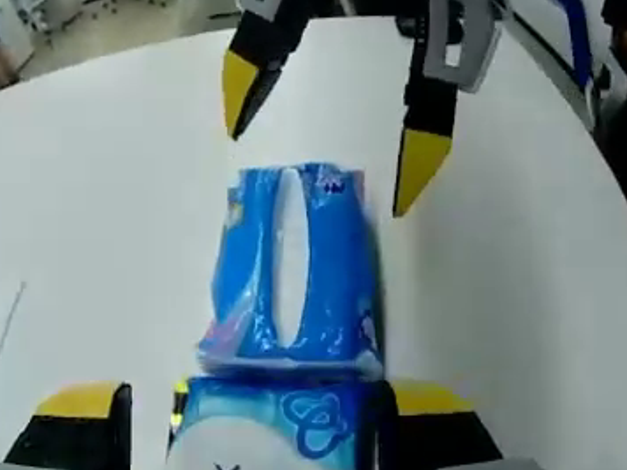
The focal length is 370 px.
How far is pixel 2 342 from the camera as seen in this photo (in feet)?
0.733

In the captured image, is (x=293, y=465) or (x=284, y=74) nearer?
(x=293, y=465)

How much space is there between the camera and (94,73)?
0.485 m

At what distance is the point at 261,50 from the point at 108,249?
0.705ft

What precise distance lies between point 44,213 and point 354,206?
0.307m

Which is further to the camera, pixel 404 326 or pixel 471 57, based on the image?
pixel 404 326

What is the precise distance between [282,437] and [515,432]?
0.491ft

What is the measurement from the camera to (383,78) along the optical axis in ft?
1.279

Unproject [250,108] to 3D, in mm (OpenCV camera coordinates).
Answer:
(-29, -63, 175)

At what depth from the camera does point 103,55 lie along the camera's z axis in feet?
7.536

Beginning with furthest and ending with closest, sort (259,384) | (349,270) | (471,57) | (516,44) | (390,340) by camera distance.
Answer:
(516,44) > (390,340) > (349,270) > (259,384) > (471,57)

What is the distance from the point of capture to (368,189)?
0.295 meters

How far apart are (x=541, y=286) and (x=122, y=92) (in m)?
0.515

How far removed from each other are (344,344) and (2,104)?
73.8 centimetres

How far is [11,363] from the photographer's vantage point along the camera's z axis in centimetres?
21.4

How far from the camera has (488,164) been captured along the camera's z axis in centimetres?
30.4

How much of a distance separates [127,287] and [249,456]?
0.177 metres

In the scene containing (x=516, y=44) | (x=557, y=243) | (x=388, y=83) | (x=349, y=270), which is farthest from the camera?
(x=516, y=44)

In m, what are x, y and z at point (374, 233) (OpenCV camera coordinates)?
(0.044, -0.001, 0.270)

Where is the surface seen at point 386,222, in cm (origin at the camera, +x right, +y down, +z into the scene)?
(5.5, -0.9, 27.5)

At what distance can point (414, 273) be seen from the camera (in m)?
0.250

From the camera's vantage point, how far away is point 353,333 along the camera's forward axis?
173 mm

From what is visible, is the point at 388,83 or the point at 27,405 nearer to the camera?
the point at 27,405
